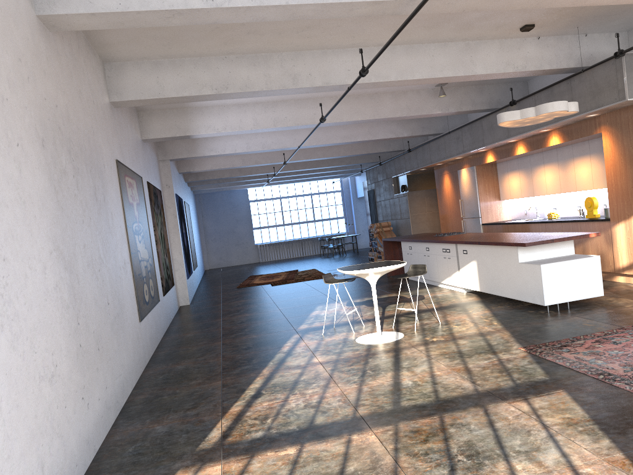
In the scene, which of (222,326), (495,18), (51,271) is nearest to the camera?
(51,271)

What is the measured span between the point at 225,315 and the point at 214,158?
21.7 ft

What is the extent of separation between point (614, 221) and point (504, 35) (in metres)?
3.41

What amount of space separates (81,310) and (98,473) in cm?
128

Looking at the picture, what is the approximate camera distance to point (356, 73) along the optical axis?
779cm

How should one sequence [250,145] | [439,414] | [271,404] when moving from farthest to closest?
[250,145] > [271,404] > [439,414]

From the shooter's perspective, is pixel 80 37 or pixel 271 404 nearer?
pixel 271 404

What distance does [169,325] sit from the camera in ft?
33.7

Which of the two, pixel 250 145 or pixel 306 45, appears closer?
pixel 306 45

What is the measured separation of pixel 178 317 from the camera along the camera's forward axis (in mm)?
11179

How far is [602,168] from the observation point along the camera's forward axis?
9671 mm

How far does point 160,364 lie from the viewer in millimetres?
7124

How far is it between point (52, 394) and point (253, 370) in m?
2.89

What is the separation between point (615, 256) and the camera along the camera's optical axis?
29.0 ft

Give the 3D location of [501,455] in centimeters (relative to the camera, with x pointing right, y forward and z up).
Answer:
(101, 341, -128)

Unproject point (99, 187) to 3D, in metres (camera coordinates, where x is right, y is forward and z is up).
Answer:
(-2.54, 5.79, 0.65)

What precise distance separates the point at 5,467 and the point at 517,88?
11.2 m

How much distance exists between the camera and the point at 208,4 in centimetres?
456

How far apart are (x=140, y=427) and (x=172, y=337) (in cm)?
433

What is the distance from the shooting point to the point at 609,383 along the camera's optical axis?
4414mm

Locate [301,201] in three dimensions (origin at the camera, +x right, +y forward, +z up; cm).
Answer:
(-186, 2682, 233)

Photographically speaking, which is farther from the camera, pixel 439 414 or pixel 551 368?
pixel 551 368

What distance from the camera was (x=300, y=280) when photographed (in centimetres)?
1534
